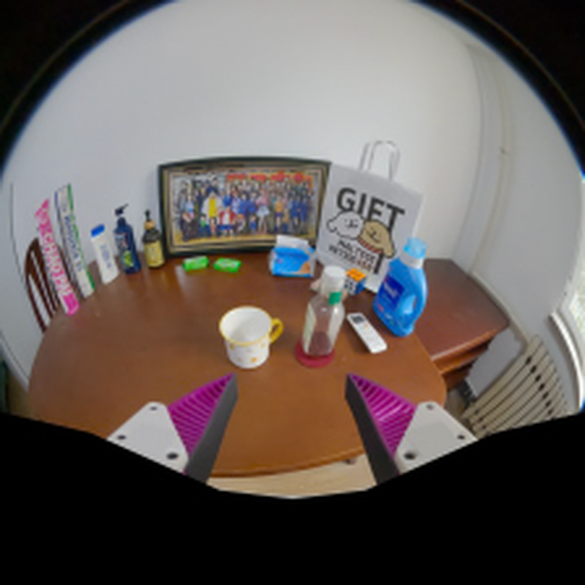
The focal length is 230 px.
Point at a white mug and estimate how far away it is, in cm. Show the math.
Pixel: (249, 332)
Endpoints: (232, 359), (260, 309)
Span in the image = √((260 − 232)² + (359 − 309)²) = 57 px
Actual span ≈ 11.5 cm
Depth = focal length × actual span / span in the image = 230 × 11.5 / 57 = 46.4 cm
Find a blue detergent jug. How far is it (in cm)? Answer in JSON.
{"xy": [400, 299], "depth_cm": 51.9}
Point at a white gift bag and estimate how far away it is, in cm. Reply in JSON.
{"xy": [366, 218], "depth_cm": 61.0}
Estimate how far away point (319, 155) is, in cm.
72.7
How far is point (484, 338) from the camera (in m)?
0.66
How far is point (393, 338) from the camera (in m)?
0.55
